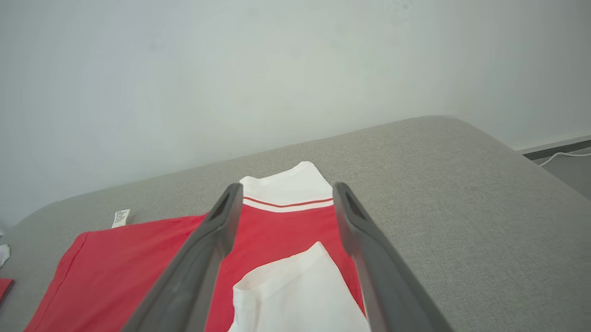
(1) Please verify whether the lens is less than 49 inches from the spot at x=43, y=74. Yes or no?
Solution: yes
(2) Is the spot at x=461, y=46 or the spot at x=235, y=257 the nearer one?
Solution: the spot at x=235, y=257
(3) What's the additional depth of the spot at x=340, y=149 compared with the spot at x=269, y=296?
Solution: approx. 8.4 inches
